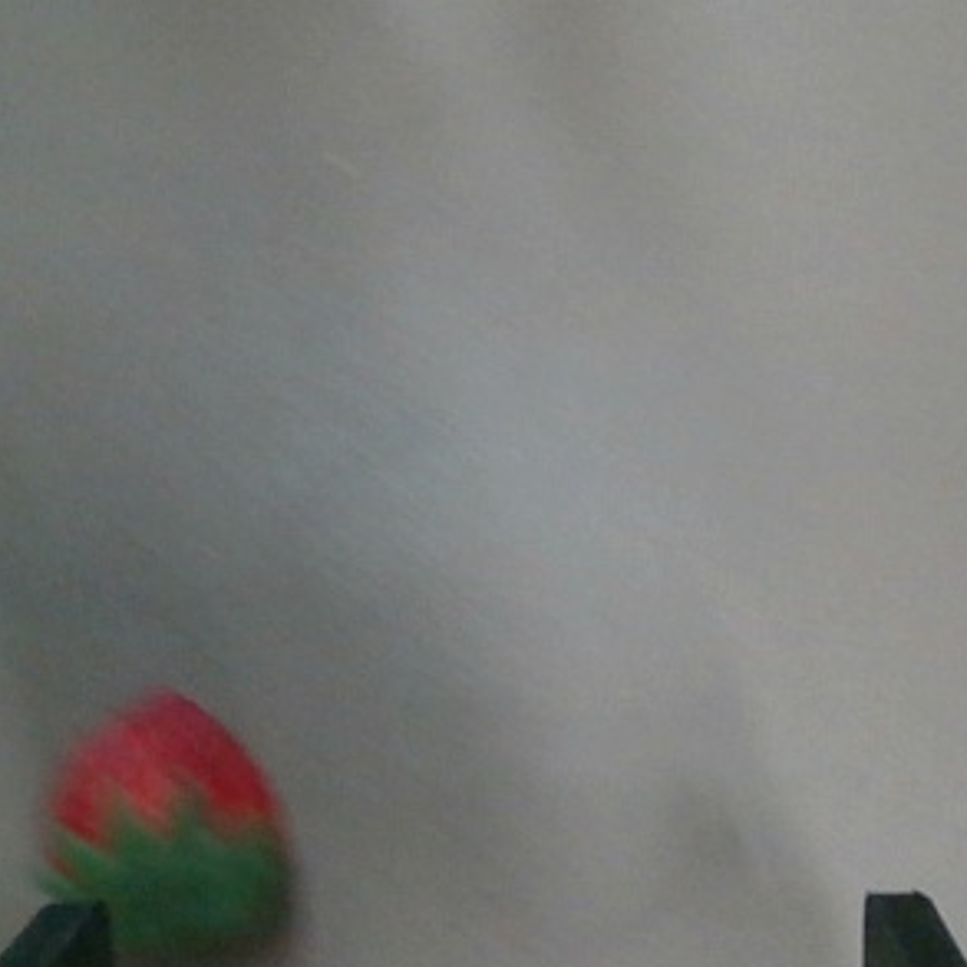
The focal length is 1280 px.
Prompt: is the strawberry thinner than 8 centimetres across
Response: Yes.

